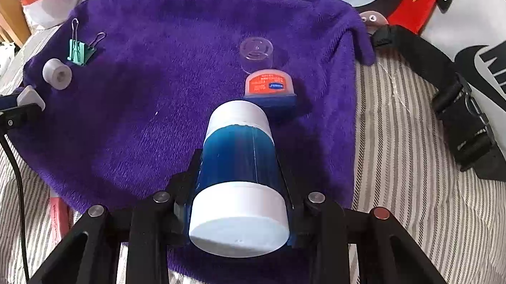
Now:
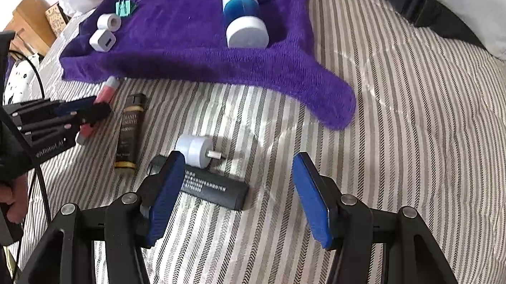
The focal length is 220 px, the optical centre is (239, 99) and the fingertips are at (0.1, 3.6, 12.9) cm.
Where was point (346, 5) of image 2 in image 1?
[394, 129]
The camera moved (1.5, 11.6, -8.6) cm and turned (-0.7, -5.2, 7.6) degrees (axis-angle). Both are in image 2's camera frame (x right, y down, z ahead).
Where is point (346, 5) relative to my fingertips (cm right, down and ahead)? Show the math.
Same point in image 1: (394, 129)
Lens distortion: too large to triangulate
Depth ≈ 21.6 cm
Right of the camera ≈ 12.3 cm
Down from the camera ≈ -10.9 cm
From the fingertips = (right, down, depth) - fingertips = (12.3, -10.9, 21.6) - (0.1, 3.6, 12.9) = (12.2, -14.5, 8.7) cm
Between the fingers? no
